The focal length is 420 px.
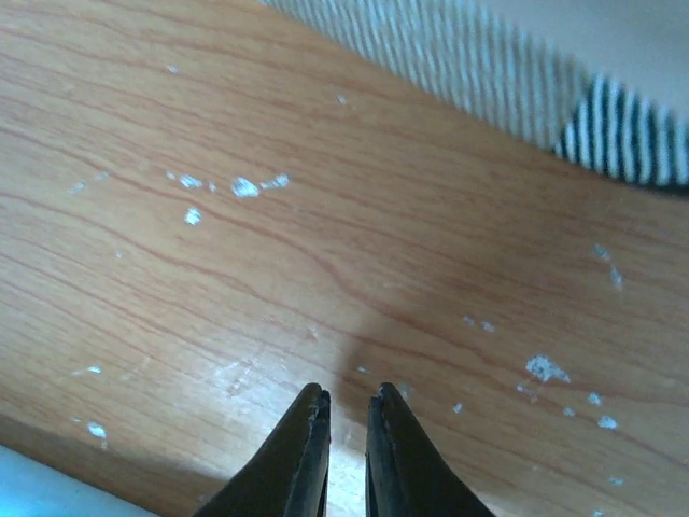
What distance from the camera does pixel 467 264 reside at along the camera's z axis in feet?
0.309

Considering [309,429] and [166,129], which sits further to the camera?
[166,129]

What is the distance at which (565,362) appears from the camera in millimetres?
90

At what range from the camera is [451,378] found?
0.317 feet

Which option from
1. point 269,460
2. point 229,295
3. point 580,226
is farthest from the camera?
point 229,295

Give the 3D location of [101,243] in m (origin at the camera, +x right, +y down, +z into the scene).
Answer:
(-0.069, -0.004, 0.118)

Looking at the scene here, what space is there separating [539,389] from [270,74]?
0.096 metres

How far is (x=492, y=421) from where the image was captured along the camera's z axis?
0.311ft

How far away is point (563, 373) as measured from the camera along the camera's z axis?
0.297ft

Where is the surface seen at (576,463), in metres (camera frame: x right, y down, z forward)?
(0.051, 0.045, 0.091)

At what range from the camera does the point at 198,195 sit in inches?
4.32

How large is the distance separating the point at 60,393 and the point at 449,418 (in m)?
0.113

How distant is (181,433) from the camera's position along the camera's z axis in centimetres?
11.5

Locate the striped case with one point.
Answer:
(475, 65)

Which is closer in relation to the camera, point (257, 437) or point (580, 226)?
point (580, 226)

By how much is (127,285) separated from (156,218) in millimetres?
21

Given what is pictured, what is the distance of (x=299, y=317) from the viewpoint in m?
0.105

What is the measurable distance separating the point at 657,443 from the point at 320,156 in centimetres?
9.6
